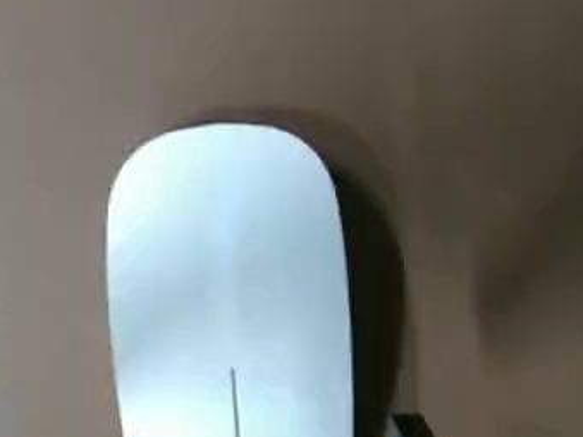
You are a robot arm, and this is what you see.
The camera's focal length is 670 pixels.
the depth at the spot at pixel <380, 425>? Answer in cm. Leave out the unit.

19.1

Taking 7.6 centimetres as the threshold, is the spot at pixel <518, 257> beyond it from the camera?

yes

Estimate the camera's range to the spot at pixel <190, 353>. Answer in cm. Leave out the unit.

16.2

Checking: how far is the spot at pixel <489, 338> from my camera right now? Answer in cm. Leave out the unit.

18.7

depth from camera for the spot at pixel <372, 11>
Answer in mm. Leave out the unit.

169

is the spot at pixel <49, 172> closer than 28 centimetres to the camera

yes

